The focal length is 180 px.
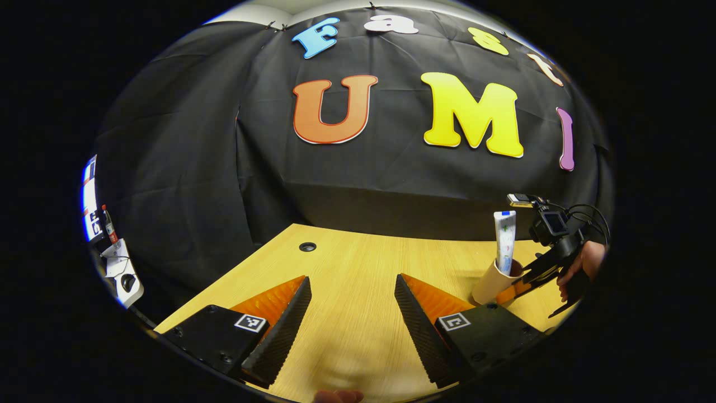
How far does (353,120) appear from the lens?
0.492 m

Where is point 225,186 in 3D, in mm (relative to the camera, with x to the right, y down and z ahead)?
(-486, -72, 519)

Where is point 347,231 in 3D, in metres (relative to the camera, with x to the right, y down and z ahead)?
(-0.030, 0.099, 0.556)

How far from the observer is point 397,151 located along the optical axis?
0.476 metres

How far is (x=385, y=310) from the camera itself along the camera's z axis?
0.838 feet

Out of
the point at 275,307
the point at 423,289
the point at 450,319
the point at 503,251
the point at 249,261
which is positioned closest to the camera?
the point at 450,319

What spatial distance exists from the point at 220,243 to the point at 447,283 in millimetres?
748

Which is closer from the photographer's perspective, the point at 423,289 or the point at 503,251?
the point at 423,289

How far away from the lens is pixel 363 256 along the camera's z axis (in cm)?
42.0

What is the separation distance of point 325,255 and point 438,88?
631 mm

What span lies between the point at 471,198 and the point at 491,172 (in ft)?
0.367

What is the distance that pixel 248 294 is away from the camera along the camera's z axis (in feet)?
0.852

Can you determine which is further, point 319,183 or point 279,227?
point 279,227

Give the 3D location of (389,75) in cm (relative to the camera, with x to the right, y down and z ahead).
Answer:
(10.5, -48.1, 43.0)

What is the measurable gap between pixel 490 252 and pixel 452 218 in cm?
17.6

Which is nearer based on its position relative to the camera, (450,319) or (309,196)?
(450,319)

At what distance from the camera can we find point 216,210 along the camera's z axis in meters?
0.496

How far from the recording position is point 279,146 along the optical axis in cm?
54.1

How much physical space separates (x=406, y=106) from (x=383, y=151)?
183 mm

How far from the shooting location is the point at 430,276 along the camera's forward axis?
336 millimetres

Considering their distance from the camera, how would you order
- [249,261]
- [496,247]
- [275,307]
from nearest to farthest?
[275,307]
[249,261]
[496,247]

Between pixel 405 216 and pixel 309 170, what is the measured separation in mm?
338

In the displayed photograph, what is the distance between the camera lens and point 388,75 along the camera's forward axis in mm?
431
